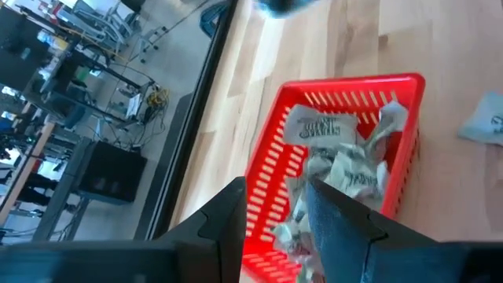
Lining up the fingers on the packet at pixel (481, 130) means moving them 132 millimetres to the right and 10 millimetres up.
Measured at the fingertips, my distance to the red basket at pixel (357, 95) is 113 millimetres.
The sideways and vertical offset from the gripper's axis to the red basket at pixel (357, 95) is 65 millimetres to the right and 25 millimetres up.
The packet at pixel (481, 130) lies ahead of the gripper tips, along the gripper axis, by 55 millimetres.
